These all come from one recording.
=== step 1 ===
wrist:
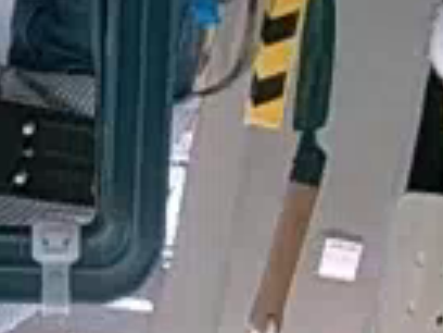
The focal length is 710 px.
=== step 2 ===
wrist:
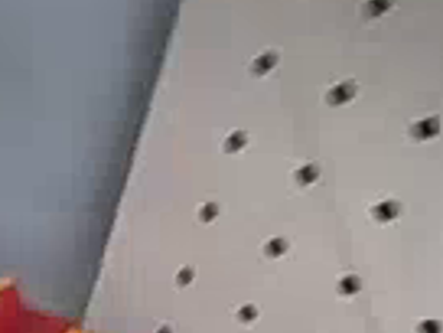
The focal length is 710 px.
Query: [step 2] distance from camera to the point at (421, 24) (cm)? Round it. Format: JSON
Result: {"result_cm": 24}
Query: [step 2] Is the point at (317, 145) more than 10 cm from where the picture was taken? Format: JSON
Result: {"result": true}
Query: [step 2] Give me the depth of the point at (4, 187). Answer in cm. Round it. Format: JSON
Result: {"result_cm": 36}
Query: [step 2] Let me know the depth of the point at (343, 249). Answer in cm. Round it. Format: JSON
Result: {"result_cm": 25}
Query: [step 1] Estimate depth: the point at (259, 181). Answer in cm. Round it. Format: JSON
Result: {"result_cm": 244}
